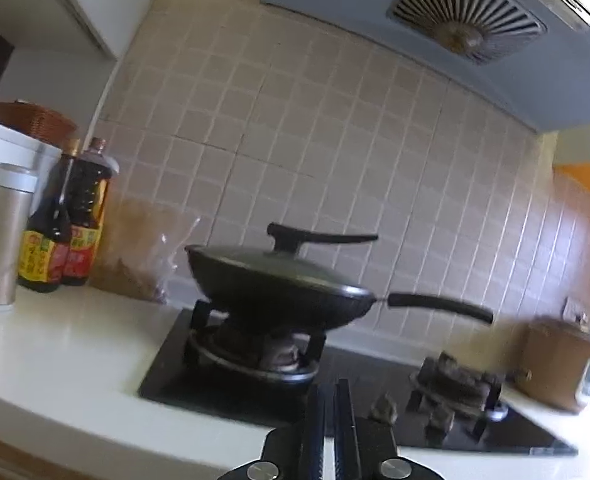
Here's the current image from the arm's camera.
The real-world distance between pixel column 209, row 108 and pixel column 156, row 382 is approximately 643 mm.
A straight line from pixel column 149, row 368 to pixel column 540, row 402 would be 956 mm long.
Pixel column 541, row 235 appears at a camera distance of 1006 mm.
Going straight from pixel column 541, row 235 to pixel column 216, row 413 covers 1063 mm.
